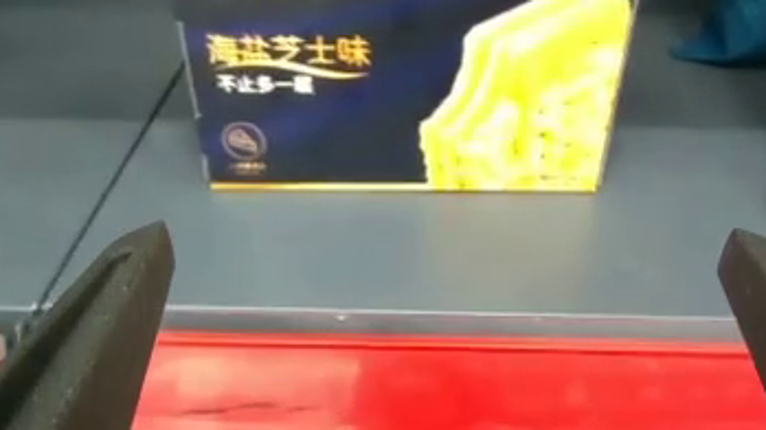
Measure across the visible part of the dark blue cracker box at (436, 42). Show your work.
Actual size ≈ 16.6 cm
Edges: (183, 42), (628, 42)
Size in pixels = 628 − 183 = 445 px
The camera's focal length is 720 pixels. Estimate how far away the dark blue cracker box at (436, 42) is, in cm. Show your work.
Distance from the camera = focal length × actual size ÷ size in pixels = 720 × 16.6 ÷ 445 = 26.9 cm
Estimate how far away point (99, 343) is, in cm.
9.4
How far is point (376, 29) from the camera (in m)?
0.264
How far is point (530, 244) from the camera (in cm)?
27.4
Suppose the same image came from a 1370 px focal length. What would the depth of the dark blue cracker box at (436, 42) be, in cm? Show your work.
Distance from the camera = focal length × actual size ÷ size in pixels = 1370 × 16.6 ÷ 445 = 51.1 cm
